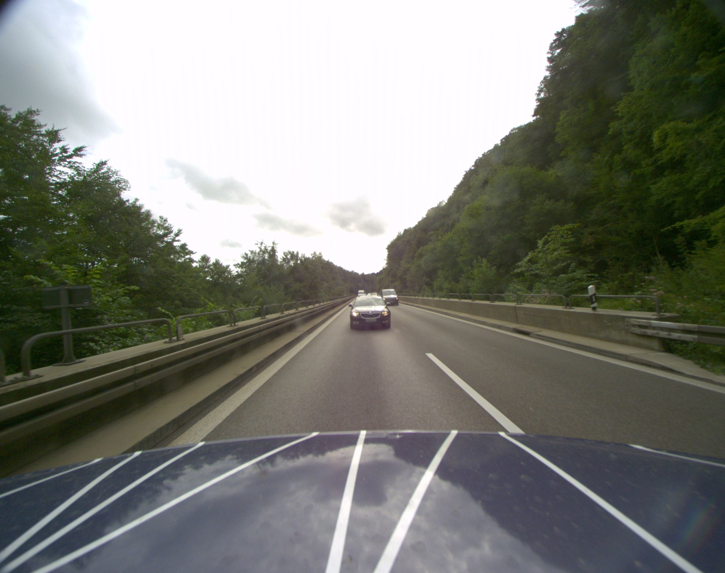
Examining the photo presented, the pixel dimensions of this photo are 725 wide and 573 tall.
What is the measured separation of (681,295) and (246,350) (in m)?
13.1

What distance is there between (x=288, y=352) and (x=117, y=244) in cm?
1507

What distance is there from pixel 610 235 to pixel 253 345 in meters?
21.5

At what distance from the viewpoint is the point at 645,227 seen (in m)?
14.9

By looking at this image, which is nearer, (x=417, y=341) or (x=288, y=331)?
(x=417, y=341)

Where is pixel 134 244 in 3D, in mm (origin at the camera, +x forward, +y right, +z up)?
(13639, -11416, 2086)

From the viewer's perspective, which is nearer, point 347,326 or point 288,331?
point 288,331

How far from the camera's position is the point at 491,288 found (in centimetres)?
2005

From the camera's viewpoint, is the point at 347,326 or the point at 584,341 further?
the point at 347,326

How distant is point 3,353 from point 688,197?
84.0 feet

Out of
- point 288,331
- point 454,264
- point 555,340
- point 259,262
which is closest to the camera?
point 555,340

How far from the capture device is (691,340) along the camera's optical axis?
4807 mm

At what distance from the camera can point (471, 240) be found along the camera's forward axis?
28.2 meters

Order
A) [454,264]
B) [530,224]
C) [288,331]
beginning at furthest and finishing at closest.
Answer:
[454,264] > [530,224] > [288,331]

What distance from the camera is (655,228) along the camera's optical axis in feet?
48.0

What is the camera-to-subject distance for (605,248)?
20634 millimetres

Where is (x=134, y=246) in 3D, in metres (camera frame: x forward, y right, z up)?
(13.60, -11.37, 1.98)

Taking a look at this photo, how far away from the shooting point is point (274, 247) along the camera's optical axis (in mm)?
38397

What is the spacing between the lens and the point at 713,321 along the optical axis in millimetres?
5854

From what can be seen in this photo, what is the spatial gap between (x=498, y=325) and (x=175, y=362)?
35.7ft

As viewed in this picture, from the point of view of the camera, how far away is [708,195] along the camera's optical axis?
37.7 feet

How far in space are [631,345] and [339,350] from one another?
6998 millimetres

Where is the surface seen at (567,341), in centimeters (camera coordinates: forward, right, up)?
(742, 570, -153)
